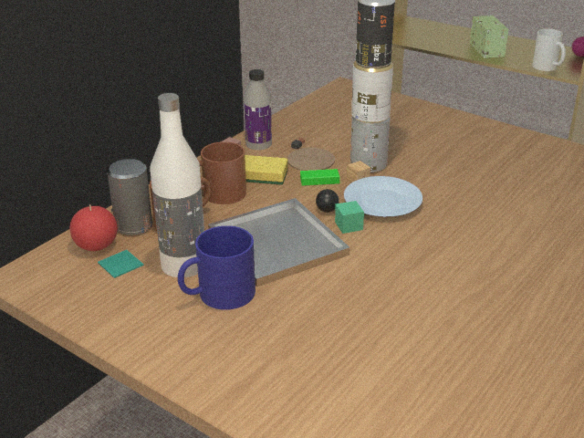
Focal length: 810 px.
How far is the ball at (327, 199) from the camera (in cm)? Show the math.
True span ≈ 4.1 cm
Opposite edges: (319, 208), (335, 192)
Apparent span = sqrt((335 - 319)^2 + (208 - 192)^2) = 23 px
Depth = focal length * true span / apparent span = 810 * 4.1 / 23 = 144.4 cm
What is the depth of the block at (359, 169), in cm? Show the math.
True span ≈ 4.4 cm
Opposite edges: (347, 174), (368, 167)
Apparent span = sqrt((368 - 347)^2 + (174 - 167)^2) = 22 px
Depth = focal length * true span / apparent span = 810 * 4.4 / 22 = 162.0 cm
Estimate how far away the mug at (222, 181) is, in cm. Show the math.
True span ≈ 11.9 cm
Opposite edges: (221, 142), (223, 204)
Apparent span = sqrt((223 - 221)^2 + (204 - 142)^2) = 62 px
Depth = focal length * true span / apparent span = 810 * 11.9 / 62 = 155.5 cm
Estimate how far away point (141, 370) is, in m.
1.143
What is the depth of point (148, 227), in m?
1.432
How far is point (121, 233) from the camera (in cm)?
142.4
